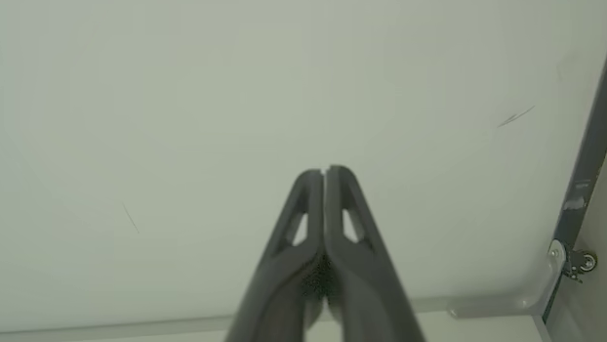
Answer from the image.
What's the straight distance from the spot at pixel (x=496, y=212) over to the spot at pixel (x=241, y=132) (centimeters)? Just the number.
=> 49.1
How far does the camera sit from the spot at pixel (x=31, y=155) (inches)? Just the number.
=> 29.5
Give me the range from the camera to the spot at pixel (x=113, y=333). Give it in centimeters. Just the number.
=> 100.6
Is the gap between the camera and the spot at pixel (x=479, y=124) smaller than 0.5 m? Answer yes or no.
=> No
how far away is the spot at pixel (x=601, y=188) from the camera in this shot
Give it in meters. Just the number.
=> 0.833
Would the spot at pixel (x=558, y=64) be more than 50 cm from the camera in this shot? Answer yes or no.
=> Yes
